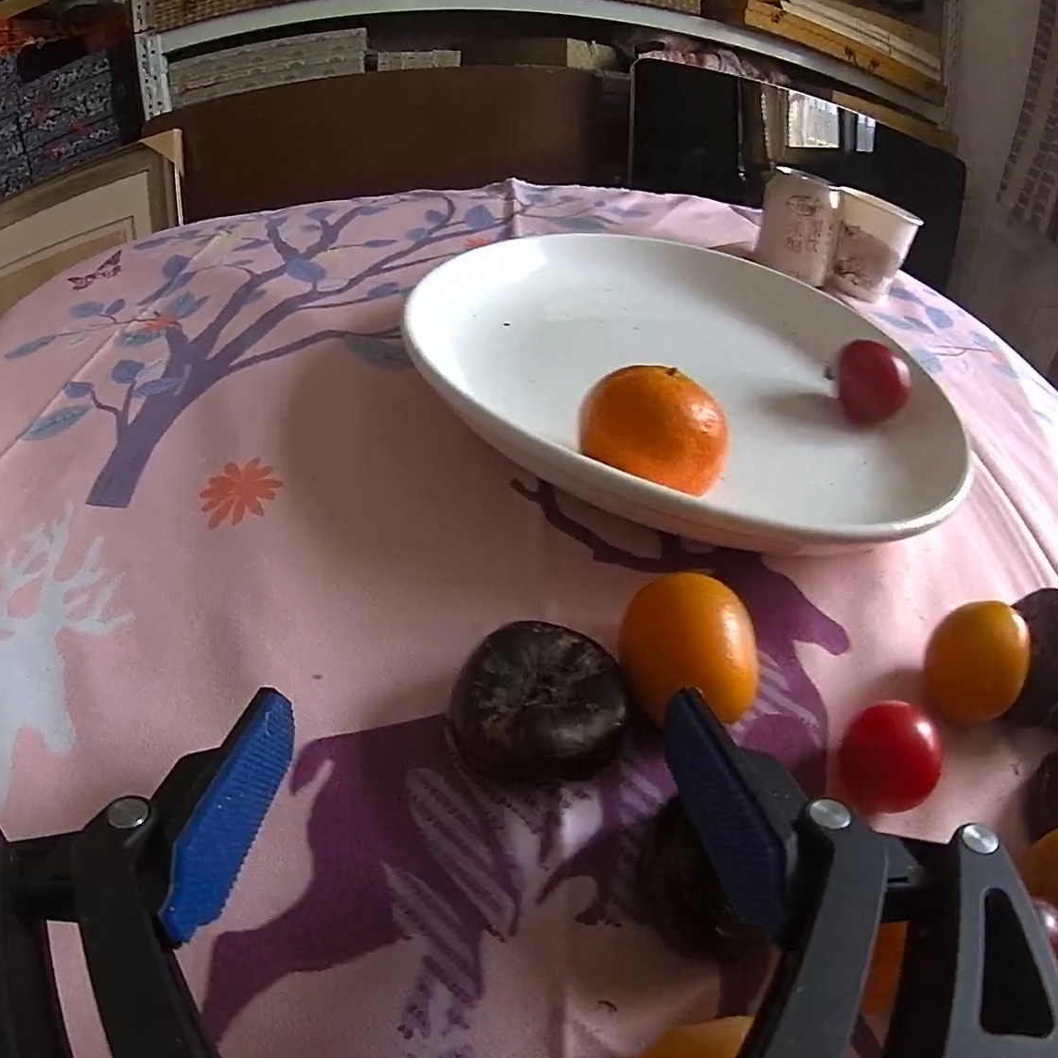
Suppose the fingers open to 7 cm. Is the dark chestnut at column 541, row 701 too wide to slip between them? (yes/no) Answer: no
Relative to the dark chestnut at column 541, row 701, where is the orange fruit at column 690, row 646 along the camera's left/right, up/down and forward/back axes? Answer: 3.3 cm to the right, 1.1 cm up, 0.2 cm back
